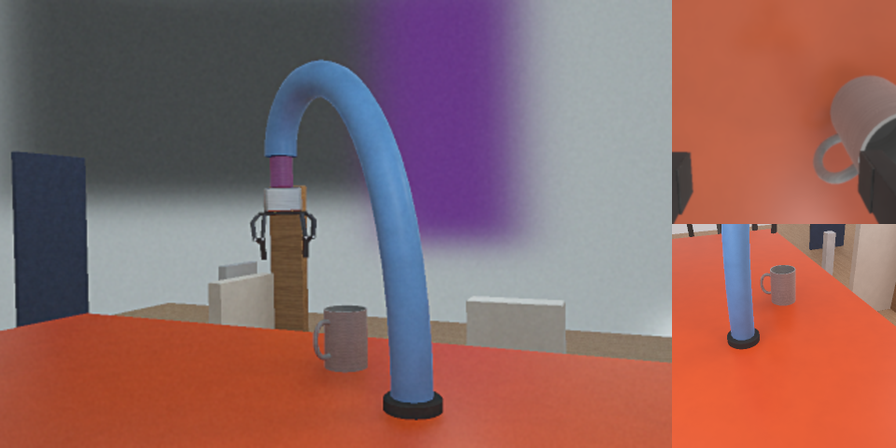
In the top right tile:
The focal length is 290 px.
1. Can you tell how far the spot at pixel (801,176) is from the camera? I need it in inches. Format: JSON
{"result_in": 14.8}
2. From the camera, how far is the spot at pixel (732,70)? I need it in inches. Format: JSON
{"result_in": 12.7}
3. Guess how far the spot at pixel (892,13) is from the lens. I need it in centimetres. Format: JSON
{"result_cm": 31.0}
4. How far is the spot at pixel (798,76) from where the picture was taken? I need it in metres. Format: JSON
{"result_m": 0.330}
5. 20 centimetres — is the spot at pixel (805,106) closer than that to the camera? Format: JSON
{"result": false}
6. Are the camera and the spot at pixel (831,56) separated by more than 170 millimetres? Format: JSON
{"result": true}
